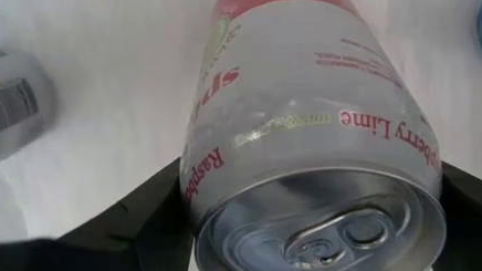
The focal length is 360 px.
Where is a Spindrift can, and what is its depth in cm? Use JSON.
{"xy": [312, 168], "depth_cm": 6.5}
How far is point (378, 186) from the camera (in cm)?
7.1
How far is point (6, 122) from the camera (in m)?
0.160
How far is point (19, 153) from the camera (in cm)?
21.4
